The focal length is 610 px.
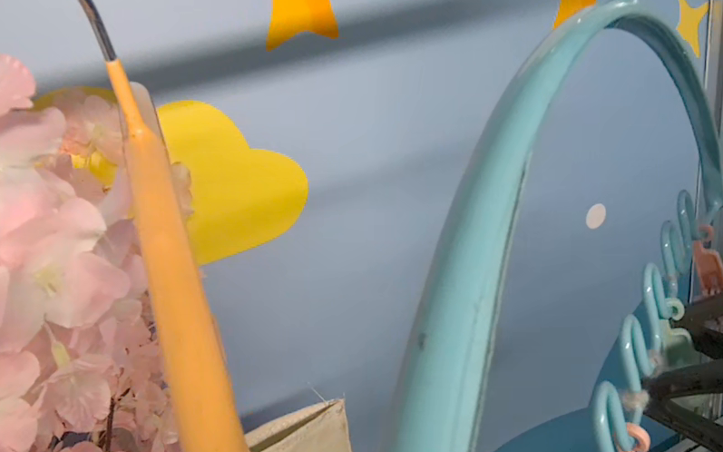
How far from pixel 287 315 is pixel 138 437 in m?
0.167

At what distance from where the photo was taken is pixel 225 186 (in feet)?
1.447

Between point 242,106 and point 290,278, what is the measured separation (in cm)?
12.5

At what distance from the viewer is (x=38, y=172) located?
0.535ft

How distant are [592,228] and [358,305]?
10.71 inches

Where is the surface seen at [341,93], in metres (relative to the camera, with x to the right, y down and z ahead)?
(-0.014, -0.087, 0.466)

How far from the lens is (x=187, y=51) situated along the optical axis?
41.2 centimetres

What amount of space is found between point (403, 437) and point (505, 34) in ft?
1.607

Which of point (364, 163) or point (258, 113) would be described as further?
point (364, 163)

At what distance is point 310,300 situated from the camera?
1.612 ft

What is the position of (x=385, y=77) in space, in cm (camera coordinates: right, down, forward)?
(1.9, -10.1, 47.8)

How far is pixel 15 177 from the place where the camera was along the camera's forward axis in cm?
15.6

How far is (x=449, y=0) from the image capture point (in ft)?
1.593

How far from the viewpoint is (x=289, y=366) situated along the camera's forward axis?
49.6cm

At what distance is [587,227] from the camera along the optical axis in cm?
62.1
